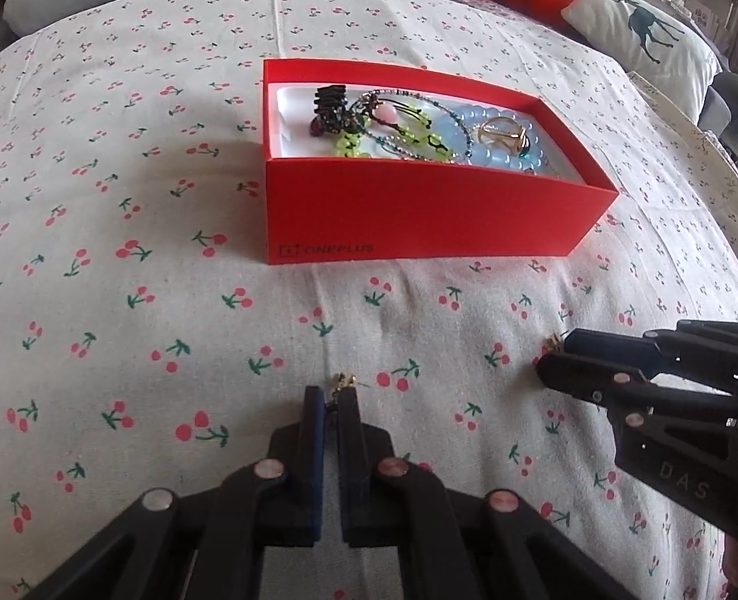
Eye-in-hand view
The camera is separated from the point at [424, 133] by 165mm.
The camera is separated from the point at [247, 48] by 257mm.
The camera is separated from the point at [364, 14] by 297mm.
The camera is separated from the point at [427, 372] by 140mm.
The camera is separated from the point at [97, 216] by 138mm.
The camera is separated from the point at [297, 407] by 120mm.
